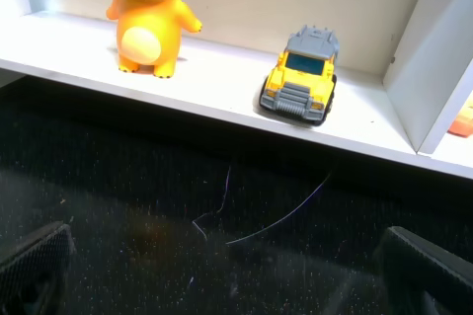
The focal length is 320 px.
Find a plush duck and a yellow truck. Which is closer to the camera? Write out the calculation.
Plush duck: at (148, 9), depth ≈ 30.4 cm
Yellow truck: at (297, 90), depth ≈ 27.3 cm
Compare the depths: 27.3 < 30.4
Closer: yellow truck
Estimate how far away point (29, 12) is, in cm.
48.1
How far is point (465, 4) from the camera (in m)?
0.254
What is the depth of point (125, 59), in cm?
33.9
